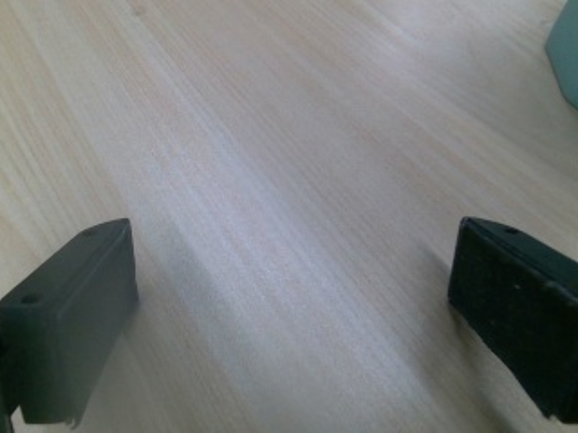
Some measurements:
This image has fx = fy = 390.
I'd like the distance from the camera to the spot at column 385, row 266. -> ~0.107 m
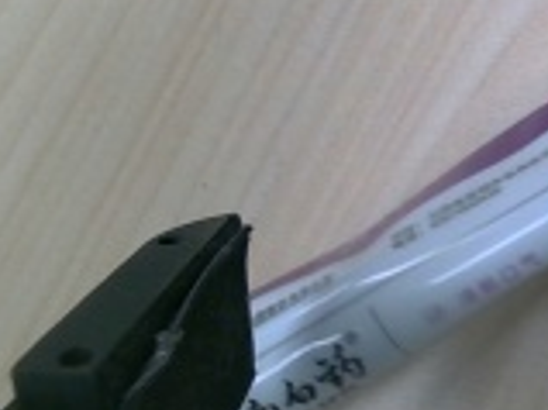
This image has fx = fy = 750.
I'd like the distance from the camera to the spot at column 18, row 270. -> ~0.194 m
